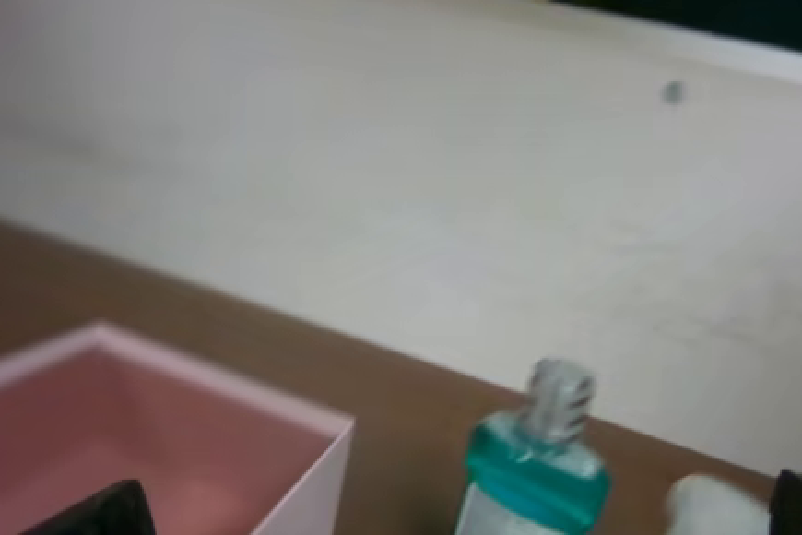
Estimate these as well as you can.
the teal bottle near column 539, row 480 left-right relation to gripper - Right.
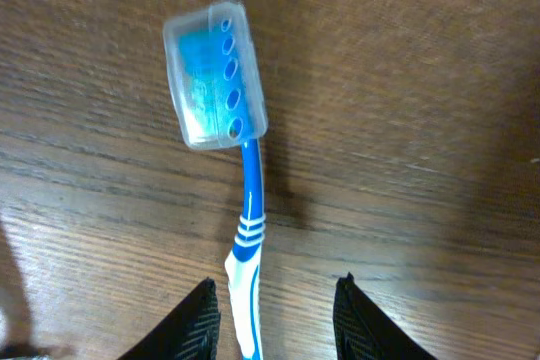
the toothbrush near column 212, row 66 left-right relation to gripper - Left.
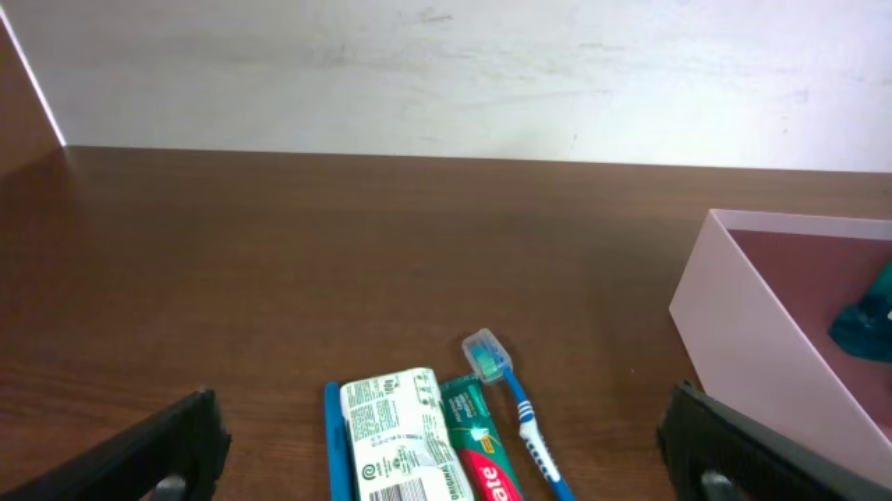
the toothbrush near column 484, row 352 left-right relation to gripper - Right.
